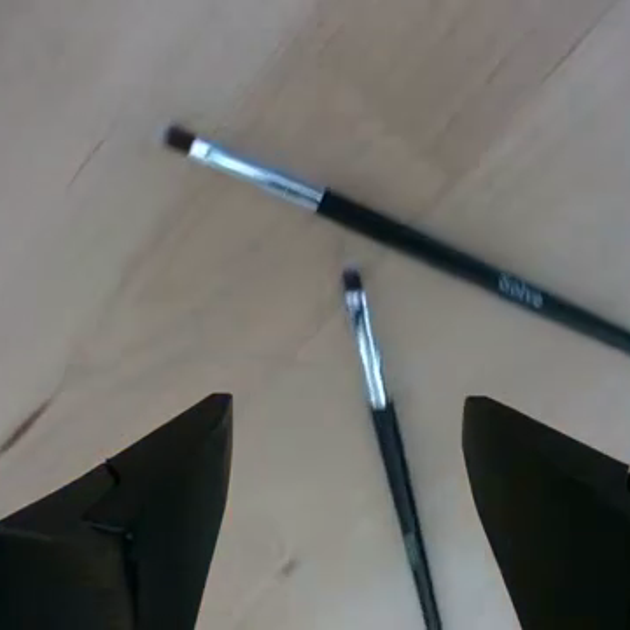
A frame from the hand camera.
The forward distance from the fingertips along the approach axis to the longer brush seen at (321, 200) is 0.039 metres.
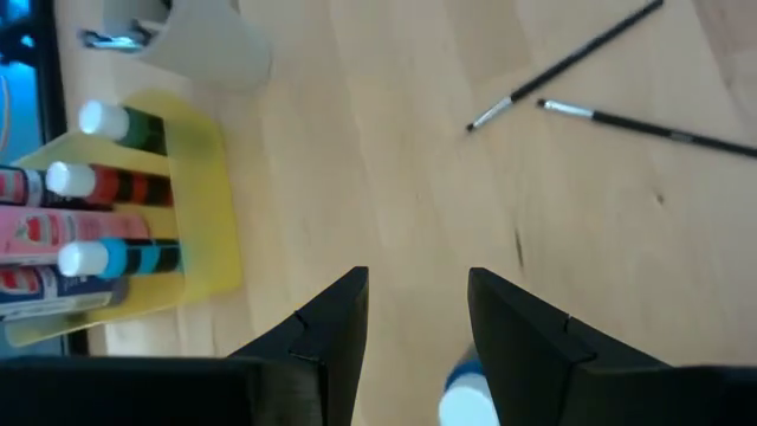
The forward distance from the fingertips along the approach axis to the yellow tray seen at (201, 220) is 0.199 metres.
